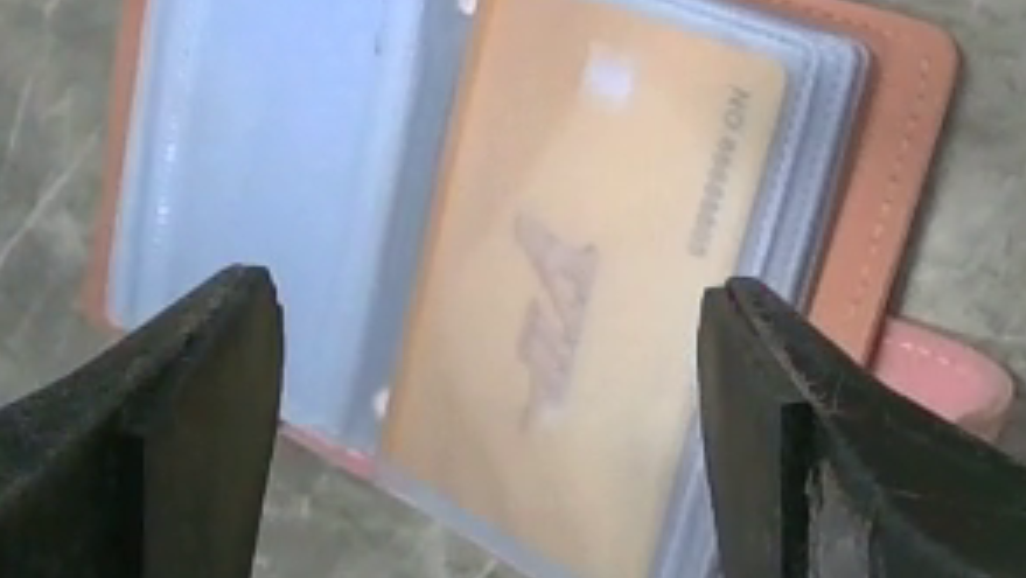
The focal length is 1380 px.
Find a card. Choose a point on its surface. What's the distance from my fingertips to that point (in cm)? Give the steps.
Where the fingertips would meet: at (512, 289), depth ≈ 14.9 cm
Card: at (611, 127), depth ≈ 20.3 cm
Ahead = object depth - fingertip depth = 20.3 - 14.9 = 5.4 cm
Right of the fingertips ≈ 1.3 cm
Down from the fingertips ≈ -1.8 cm
Total distance = √(ahead² + right² + down²) = √(5.4² + 1.3² + (-1.8)²) = 5.8 cm
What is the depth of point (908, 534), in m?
0.075
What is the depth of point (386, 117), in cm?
23.0
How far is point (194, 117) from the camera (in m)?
0.255
